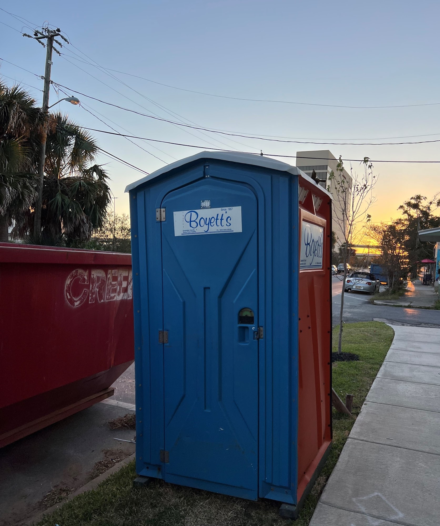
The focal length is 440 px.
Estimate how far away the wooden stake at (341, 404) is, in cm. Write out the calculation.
Edges: (331, 389), (351, 414)
Actual size ~ 35.1 cm
Size in pixels = sqrt((351 - 331)**2 + (414 - 389)**2) = 32 px
Distance from the camera = focal length * actual size / size in pixels = 440 * 35.1 / 32 = 482.6 cm
